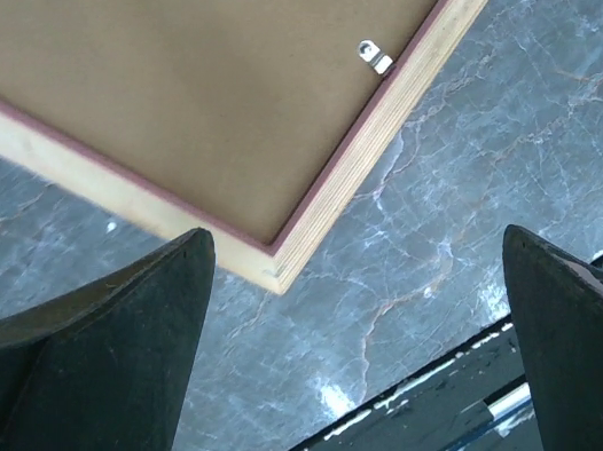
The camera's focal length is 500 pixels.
<question>Is the gripper going to be short of the small metal clip at column 370, row 53 even after moving 4.9 centimeters in the direction it points?</question>
<answer>Yes</answer>
<question>What's the straight-line gap from fingertip to the brown board at column 143, row 30? Give it in centimeters.</question>
<answer>12.9</answer>
<question>With a tolerance of 3 centimeters, is the gripper pointed at the small metal clip at column 370, row 53?</question>
<answer>Yes</answer>
